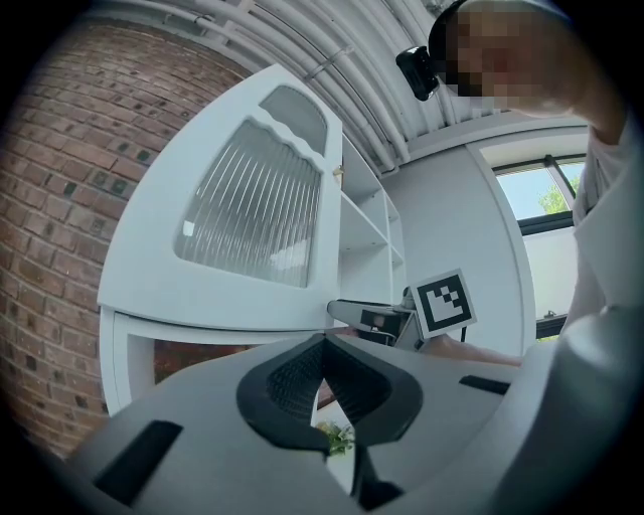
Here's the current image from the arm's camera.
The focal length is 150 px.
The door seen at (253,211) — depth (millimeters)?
184 mm
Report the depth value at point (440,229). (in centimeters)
100.1 cm
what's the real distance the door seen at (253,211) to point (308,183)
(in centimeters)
13.3 cm
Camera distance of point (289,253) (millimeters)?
217 mm
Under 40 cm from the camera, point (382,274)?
no
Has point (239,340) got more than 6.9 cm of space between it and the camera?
yes
